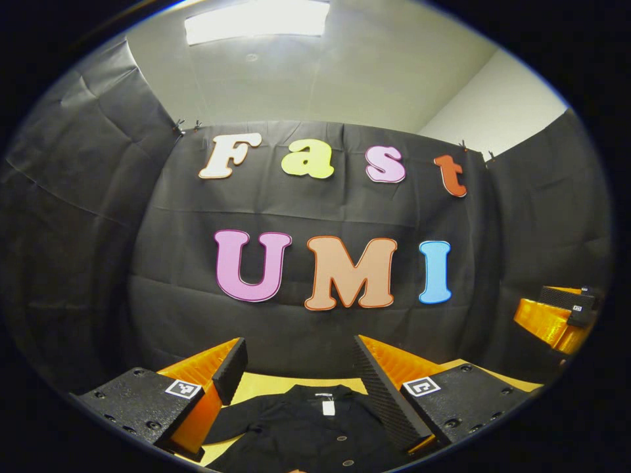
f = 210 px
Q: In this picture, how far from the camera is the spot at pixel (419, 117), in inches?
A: 70.7
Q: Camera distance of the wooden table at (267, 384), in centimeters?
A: 51.8
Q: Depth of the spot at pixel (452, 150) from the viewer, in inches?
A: 33.5
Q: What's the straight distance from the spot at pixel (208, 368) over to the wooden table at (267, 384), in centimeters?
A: 64.9
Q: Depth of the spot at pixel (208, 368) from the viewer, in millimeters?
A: 88
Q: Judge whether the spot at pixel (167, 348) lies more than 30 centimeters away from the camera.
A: Yes
